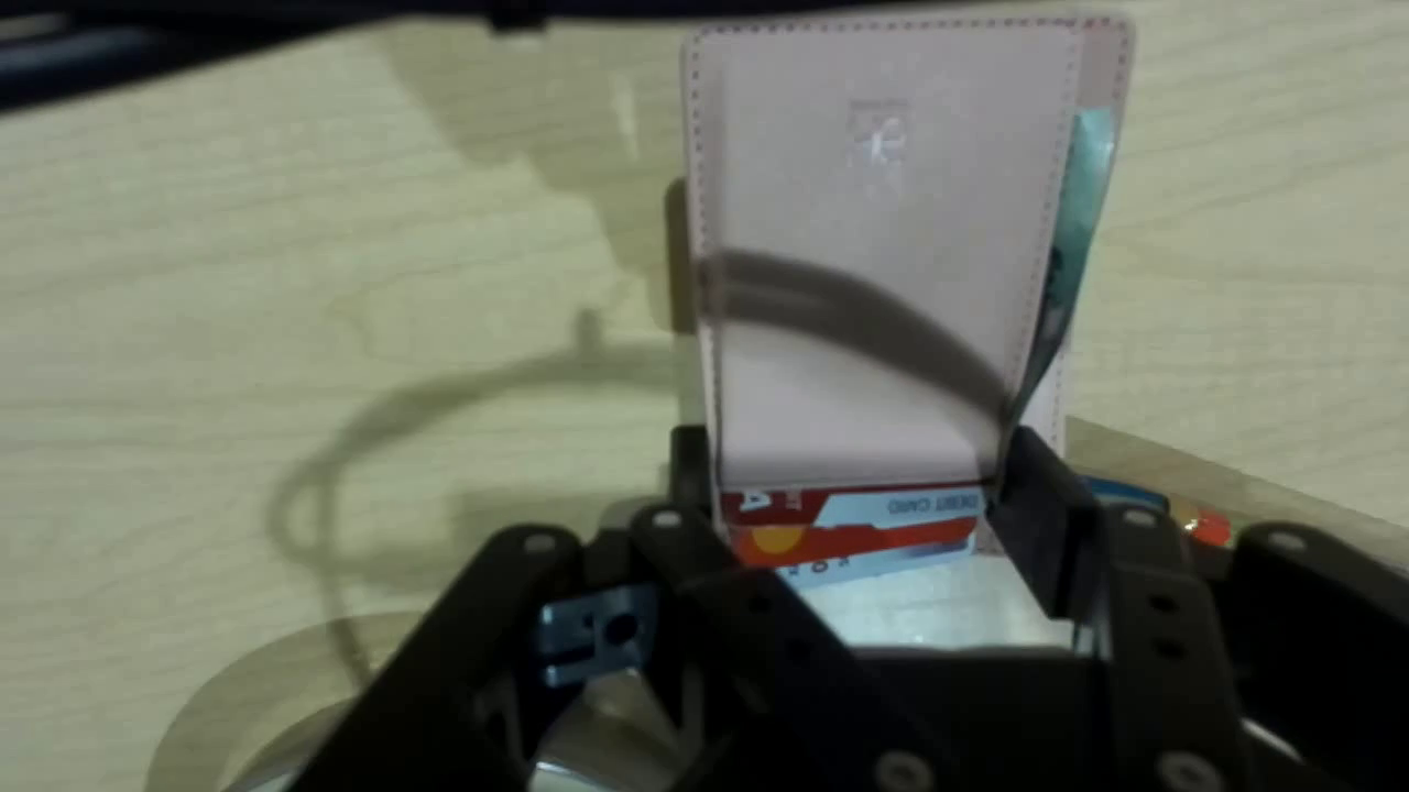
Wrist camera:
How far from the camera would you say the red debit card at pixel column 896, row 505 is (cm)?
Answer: About 16.2 centimeters
